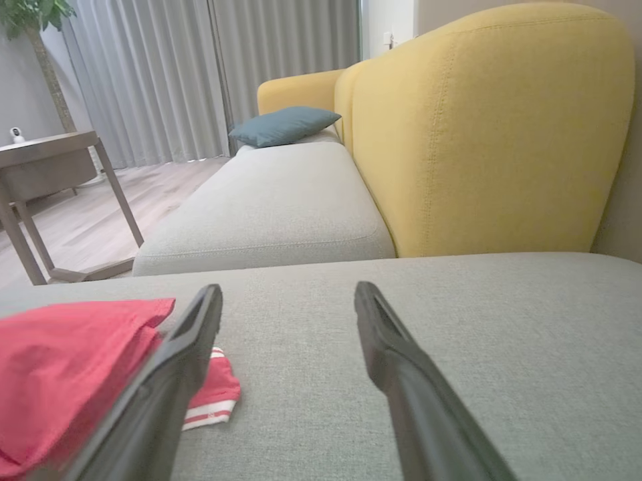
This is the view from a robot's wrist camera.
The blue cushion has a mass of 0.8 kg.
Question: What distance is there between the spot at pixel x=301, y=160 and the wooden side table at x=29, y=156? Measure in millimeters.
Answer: Close to 862 mm.

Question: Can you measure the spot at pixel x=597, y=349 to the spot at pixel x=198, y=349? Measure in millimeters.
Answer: That's roughly 353 mm.

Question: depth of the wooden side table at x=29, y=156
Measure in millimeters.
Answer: I'd say 881 mm.

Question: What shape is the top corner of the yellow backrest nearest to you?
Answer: The top corner of the yellow backrest is smoothly rounded.

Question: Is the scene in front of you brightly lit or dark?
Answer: The scene is brightly and evenly lit.

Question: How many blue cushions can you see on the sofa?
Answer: One

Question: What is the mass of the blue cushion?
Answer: 0.8 kg

